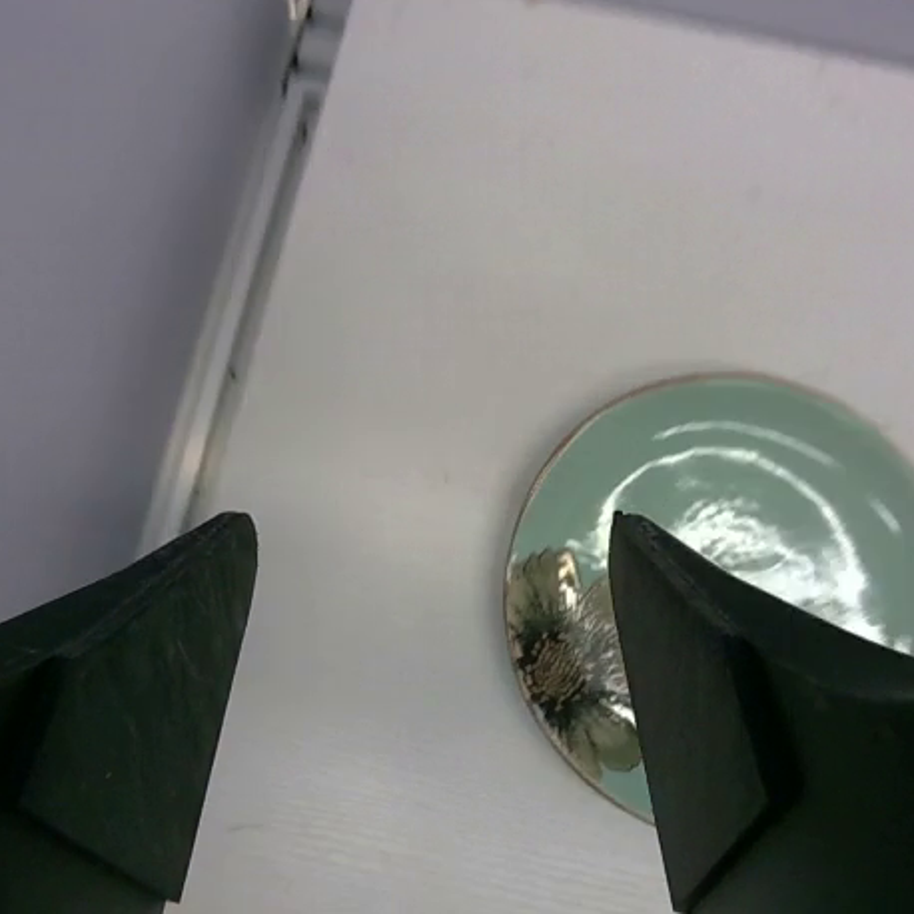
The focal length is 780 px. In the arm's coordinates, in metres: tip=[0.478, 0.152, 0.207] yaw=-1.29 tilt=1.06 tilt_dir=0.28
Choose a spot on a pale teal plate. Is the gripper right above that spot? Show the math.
Pale teal plate: pixel (763, 473)
Where the gripper would land: (449, 562)
Error right in the picture ≈ 0.145 m
Error up in the picture ≈ 0.039 m
Picture right, in the arm's axes = (cos(yaw), sin(yaw)) = (cos(-1.29), sin(-1.29)) = (0.277, -0.961)
Picture up, in the arm's axes = (-sin(yaw), cos(yaw)) = (0.961, 0.277)
Move = error right * picture right + error up * picture up = 0.145 * (0.277, -0.961) + 0.039 * (0.961, 0.277) = (0.078, -0.129) m
Goal = tip + move = (0.478, 0.152) + (0.078, -0.129) = (0.556, 0.023) m
Distance to move = sqrt(0.078^2 + (-0.129)^2) = 0.151 m
Lined up (within 0.02 m)? 0.151 >= 0.02, so no
